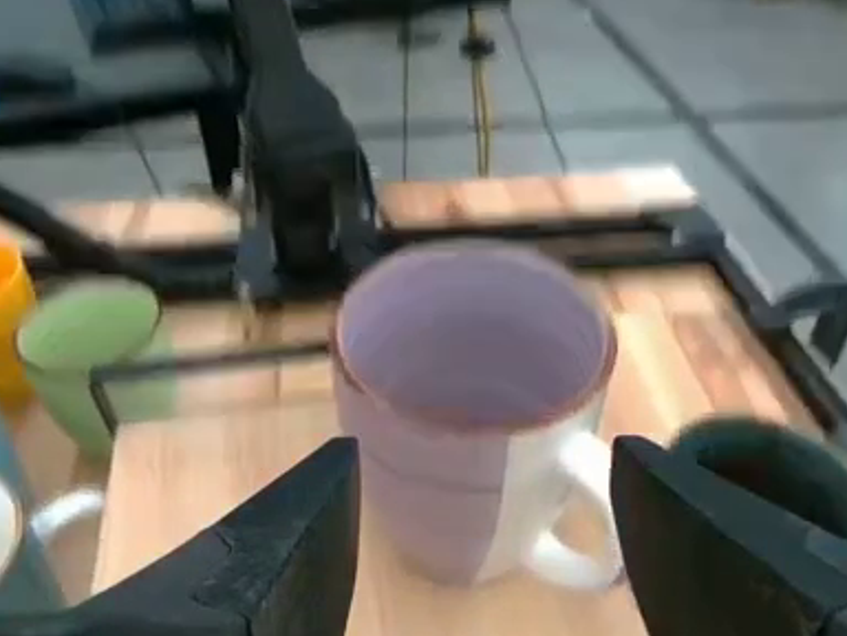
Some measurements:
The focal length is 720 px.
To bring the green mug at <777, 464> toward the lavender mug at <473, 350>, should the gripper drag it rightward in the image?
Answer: no
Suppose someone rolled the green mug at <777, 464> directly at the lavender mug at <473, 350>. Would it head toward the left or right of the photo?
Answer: left
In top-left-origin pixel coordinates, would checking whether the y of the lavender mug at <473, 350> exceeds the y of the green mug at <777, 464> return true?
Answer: no
